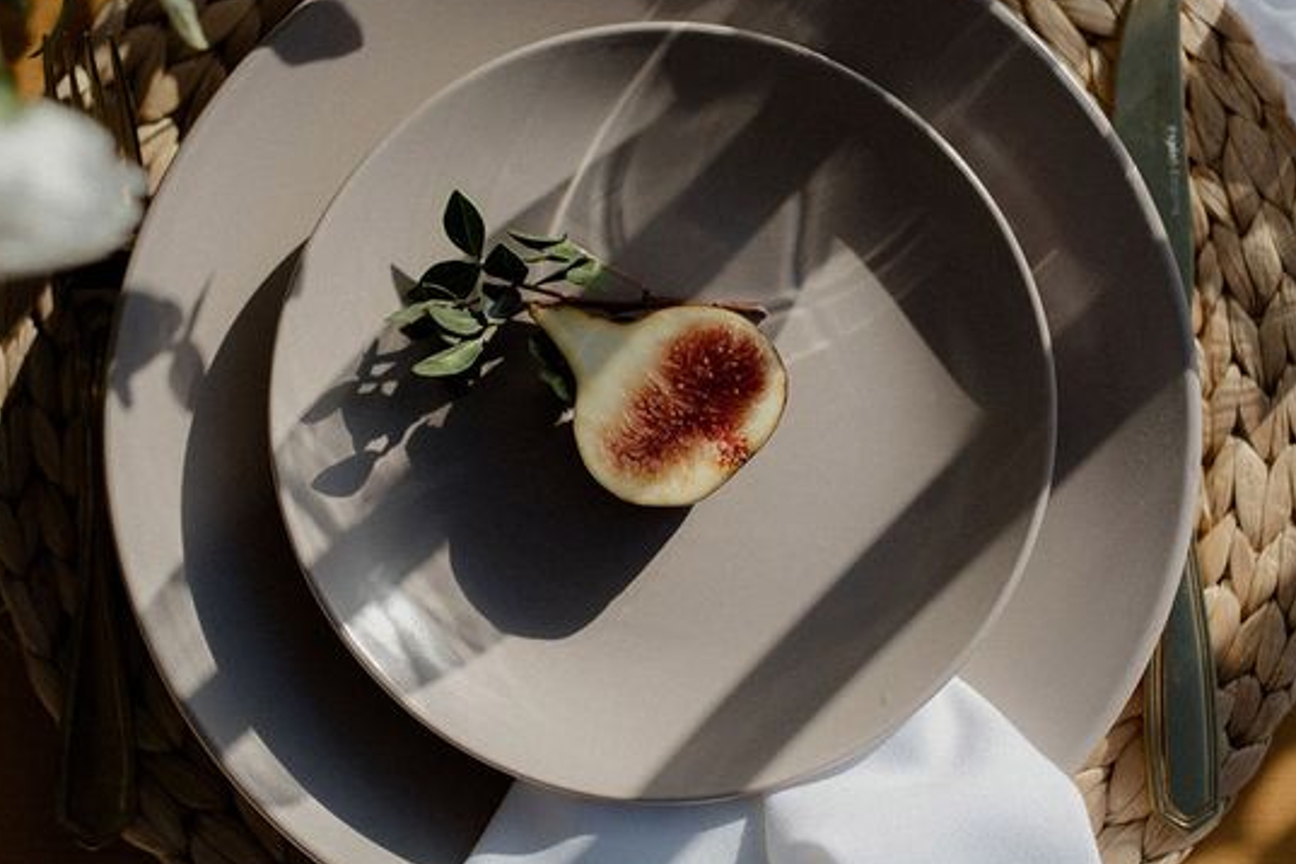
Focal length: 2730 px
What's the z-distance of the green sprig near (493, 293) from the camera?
Somewhere near 67.4 cm.
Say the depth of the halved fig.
It's roughly 63.4 cm from the lens.
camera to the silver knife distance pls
About 72.3 cm.
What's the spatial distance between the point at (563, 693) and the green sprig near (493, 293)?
About 10.0 cm.
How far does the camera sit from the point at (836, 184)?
Approximately 68.5 cm.
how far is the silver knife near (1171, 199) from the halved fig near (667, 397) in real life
Roughly 16.8 cm in a straight line.
